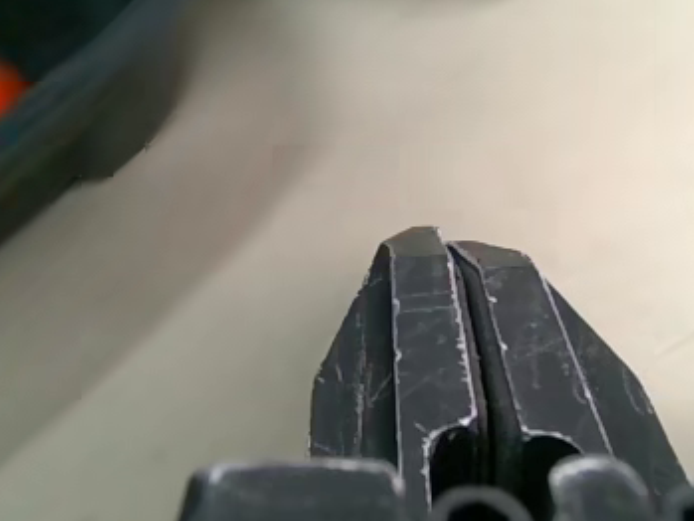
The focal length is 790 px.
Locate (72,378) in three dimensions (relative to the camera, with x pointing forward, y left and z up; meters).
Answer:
(0.104, 0.035, -0.015)

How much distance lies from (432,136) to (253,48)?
0.03 metres

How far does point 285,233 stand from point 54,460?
1.64 inches

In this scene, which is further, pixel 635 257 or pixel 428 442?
pixel 635 257

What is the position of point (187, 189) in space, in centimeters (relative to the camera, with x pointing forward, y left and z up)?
(11.5, 2.3, 1.0)

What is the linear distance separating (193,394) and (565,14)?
0.09 meters

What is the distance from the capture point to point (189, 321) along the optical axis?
0.11m

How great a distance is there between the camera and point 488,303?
0.08 meters

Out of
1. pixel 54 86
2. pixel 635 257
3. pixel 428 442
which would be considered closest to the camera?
pixel 428 442

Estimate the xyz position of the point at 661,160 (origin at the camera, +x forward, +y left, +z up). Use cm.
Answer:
(12.1, -4.9, 1.6)

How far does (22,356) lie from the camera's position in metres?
0.10

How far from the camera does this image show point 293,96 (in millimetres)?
121

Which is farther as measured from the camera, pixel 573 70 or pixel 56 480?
pixel 573 70

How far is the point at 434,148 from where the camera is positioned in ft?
0.39

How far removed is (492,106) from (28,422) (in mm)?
80

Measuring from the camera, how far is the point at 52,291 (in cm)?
10.8

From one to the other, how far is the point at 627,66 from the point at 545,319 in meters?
0.07

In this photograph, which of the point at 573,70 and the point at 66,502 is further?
the point at 573,70

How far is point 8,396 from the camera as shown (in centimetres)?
10.3

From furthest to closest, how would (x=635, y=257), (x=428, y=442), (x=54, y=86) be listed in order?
(x=635, y=257) → (x=54, y=86) → (x=428, y=442)

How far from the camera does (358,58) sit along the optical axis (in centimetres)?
12.5

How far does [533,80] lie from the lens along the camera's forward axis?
0.12 m
